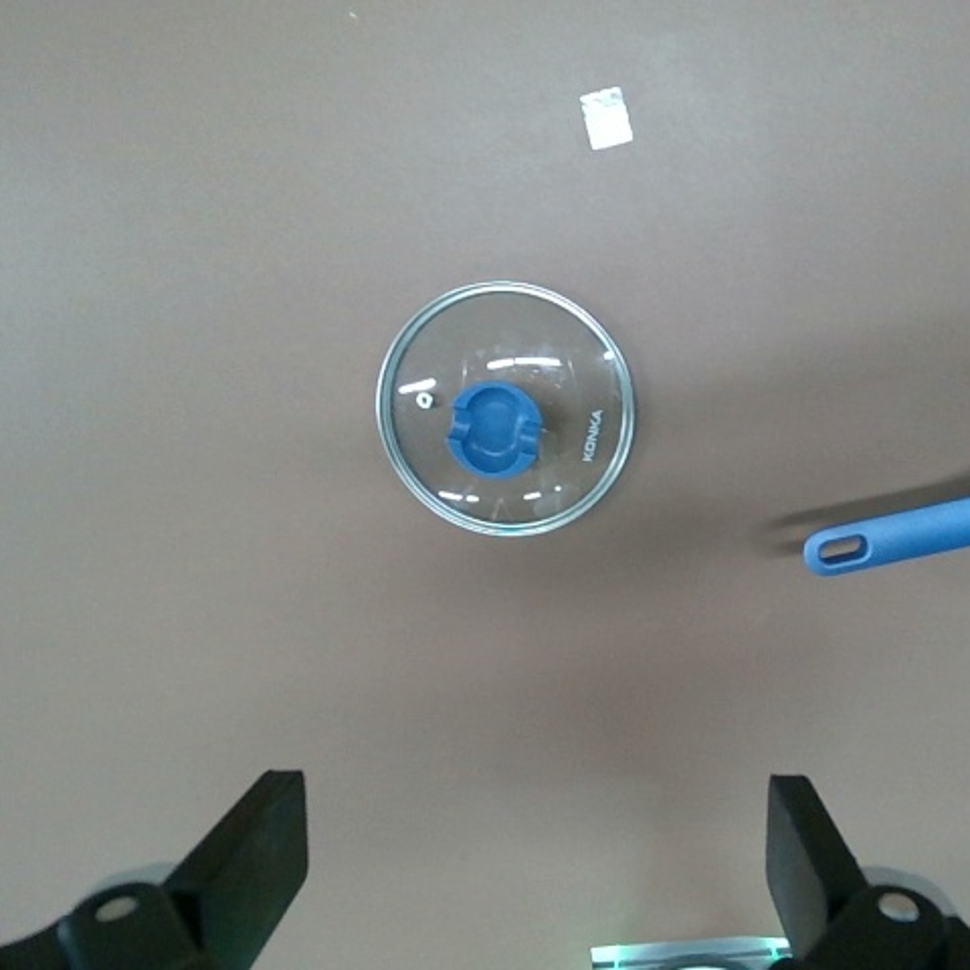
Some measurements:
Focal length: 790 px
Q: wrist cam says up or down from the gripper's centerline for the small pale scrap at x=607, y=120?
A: Up
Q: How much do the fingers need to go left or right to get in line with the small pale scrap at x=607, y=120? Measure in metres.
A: Right by 0.020 m
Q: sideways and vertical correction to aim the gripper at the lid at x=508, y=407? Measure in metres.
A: Left by 0.040 m, then up by 0.087 m
